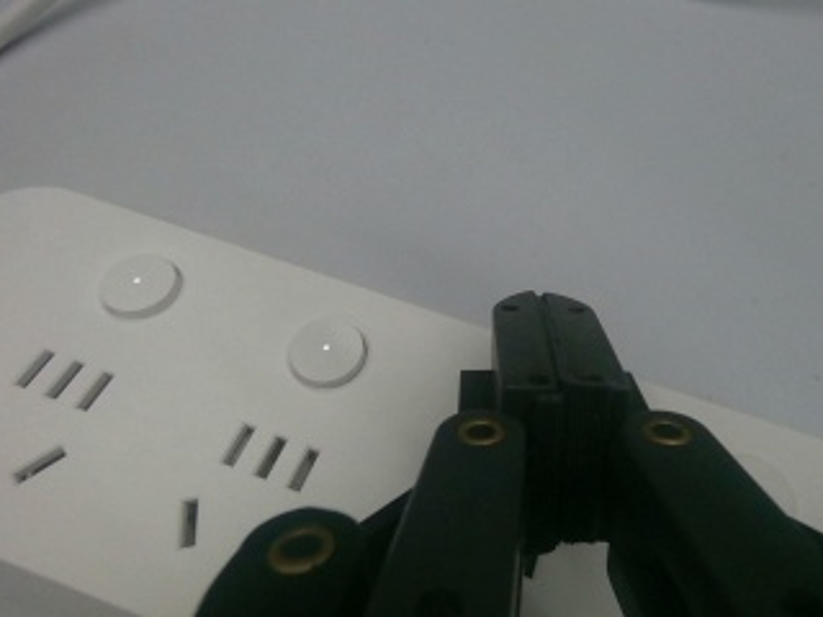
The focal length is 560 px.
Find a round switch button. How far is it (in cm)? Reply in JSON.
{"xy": [325, 353], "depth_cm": 10.9}
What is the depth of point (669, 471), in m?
0.063
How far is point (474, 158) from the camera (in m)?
0.187
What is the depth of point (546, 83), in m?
0.212
